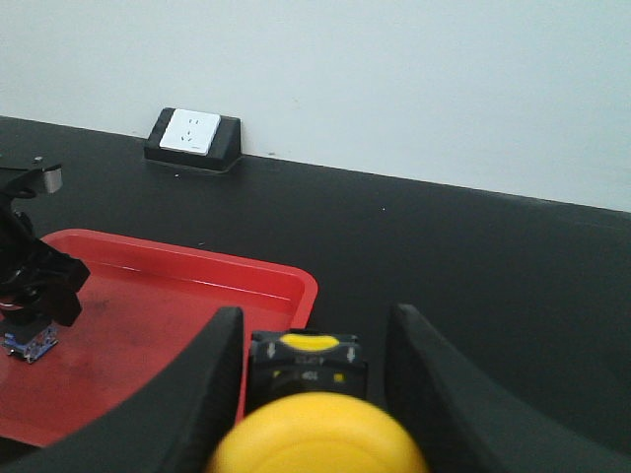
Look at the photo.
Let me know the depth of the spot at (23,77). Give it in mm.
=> 945 mm
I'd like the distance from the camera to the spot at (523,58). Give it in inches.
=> 29.1 in
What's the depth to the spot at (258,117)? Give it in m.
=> 0.879 m
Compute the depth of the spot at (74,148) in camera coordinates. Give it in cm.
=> 88.4 cm
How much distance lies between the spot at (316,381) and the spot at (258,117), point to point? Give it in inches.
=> 32.0 in
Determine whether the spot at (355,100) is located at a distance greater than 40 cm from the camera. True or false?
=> true
